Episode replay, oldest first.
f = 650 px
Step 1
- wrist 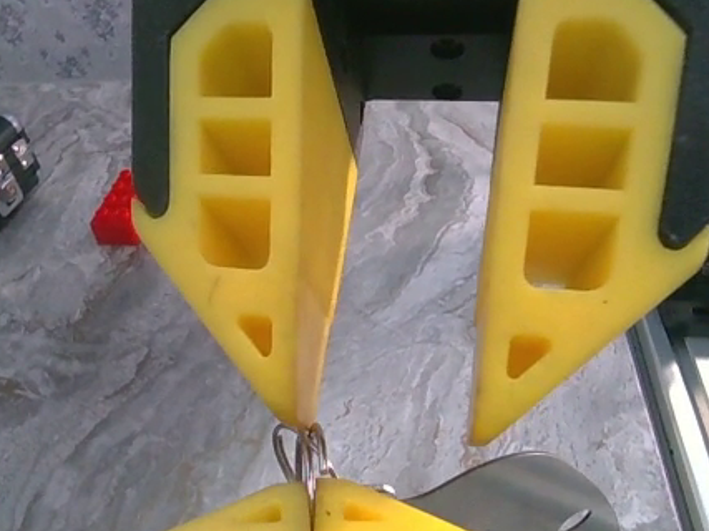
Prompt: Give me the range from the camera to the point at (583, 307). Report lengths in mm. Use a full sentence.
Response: The camera is separated from the point at (583, 307) by 84 millimeters.

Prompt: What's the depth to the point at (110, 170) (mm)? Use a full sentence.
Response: Seen from the camera, the point at (110, 170) lies at a depth of 525 millimeters.

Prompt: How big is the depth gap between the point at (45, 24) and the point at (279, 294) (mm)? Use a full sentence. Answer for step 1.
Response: The depth gap between the point at (279, 294) and the farther point at (45, 24) is 627 millimeters.

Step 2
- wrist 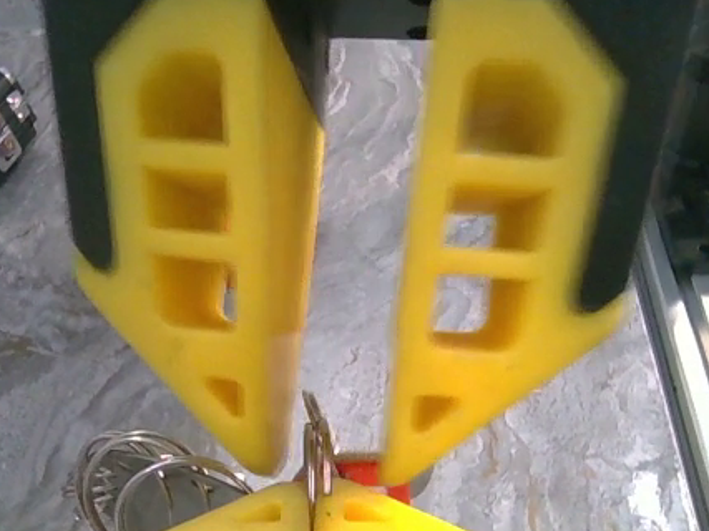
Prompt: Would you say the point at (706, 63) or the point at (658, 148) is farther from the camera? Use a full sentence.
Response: As for the point at (706, 63) and the point at (658, 148), the farther away is the point at (706, 63).

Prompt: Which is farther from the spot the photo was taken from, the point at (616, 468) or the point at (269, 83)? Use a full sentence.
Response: When the point at (616, 468) and the point at (269, 83) are compared by camera distance, the farther is the point at (616, 468).

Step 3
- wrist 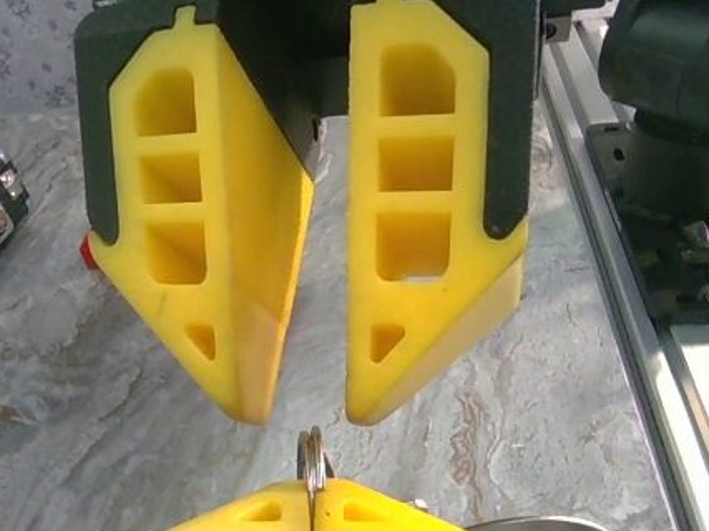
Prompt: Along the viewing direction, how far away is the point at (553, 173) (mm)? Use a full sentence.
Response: From the lens, the point at (553, 173) is about 483 millimeters away.

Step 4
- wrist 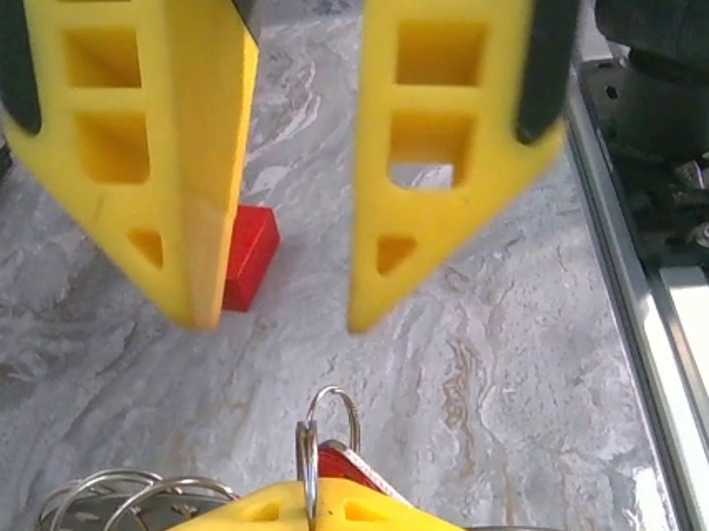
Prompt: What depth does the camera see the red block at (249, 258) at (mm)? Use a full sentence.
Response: Along the camera's viewing axis, the red block at (249, 258) is 374 millimeters out.

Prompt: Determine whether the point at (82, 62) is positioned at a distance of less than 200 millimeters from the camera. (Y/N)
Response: Y

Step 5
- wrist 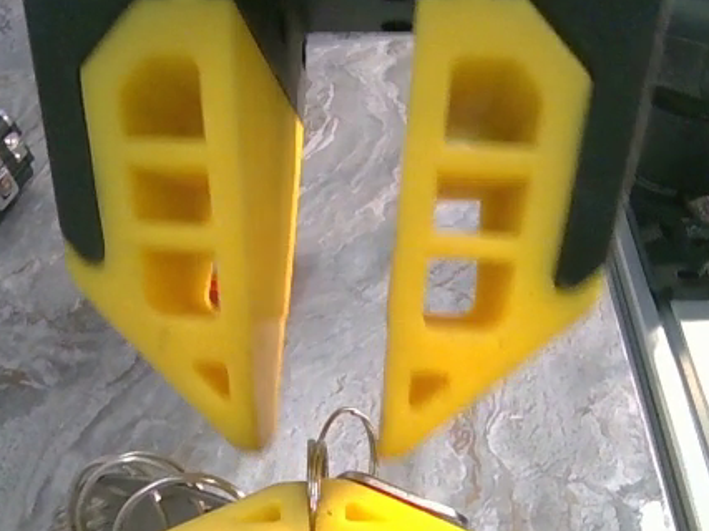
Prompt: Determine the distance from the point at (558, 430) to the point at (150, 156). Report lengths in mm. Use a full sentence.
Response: A string stretched from the point at (558, 430) to the point at (150, 156) would measure 287 millimeters.

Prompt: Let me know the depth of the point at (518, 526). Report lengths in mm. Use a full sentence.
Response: The range from the camera to the point at (518, 526) is 289 millimeters.

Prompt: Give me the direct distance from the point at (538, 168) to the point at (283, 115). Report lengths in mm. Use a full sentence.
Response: The 3D distance between the point at (538, 168) and the point at (283, 115) comes to 49 millimeters.

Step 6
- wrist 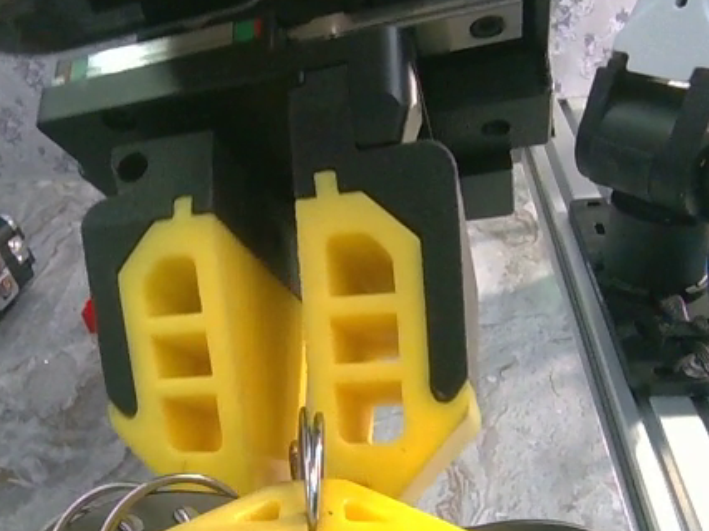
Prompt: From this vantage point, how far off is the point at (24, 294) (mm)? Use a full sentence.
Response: Along the camera's viewing axis, the point at (24, 294) is 520 millimeters out.

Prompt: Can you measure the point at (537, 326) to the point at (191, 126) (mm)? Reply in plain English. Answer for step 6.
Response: Straight-line distance, the point at (537, 326) to the point at (191, 126): 352 millimeters.

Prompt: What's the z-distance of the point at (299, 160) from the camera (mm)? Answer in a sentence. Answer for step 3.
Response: The distance between the camera and the point at (299, 160) comes out to 144 millimeters.

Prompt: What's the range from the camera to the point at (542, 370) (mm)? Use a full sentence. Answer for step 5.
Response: Looking through the camera, the point at (542, 370) is about 345 millimeters away.

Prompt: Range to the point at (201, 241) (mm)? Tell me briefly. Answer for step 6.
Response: The depth at the point at (201, 241) is 108 millimeters.

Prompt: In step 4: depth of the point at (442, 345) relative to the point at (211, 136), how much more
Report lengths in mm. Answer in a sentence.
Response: The distance from the camera to the point at (442, 345) minus the distance to the point at (211, 136) comes out to 247 millimeters.

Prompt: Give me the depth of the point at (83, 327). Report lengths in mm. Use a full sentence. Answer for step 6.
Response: Along the camera's viewing axis, the point at (83, 327) is 477 millimeters out.

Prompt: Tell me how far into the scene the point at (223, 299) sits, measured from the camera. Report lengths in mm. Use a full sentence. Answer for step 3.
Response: Measured from the camera, the point at (223, 299) is 100 millimeters away.

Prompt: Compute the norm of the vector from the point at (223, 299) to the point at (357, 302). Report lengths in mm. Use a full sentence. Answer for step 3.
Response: Measured in 3D, the distance from the point at (223, 299) to the point at (357, 302) is 21 millimeters.

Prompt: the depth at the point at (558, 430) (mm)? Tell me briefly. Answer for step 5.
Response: The point at (558, 430) is at a depth of 321 millimeters.

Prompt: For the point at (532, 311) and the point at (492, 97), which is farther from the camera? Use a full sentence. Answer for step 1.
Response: Of the point at (532, 311) and the point at (492, 97), the one with the larger depth is the point at (492, 97).

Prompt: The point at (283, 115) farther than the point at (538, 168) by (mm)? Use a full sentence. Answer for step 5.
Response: How much farther the point at (283, 115) is than the point at (538, 168) from the camera: 33 millimeters.

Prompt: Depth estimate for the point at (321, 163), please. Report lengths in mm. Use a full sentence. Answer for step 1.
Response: The camera is separated from the point at (321, 163) by 101 millimeters.

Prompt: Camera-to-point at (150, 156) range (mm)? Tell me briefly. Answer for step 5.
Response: The point at (150, 156) sits 79 millimeters from the camera.

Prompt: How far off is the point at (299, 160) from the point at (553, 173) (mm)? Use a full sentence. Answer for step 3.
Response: As the crow flies, the point at (553, 173) to the point at (299, 160) is 375 millimeters.

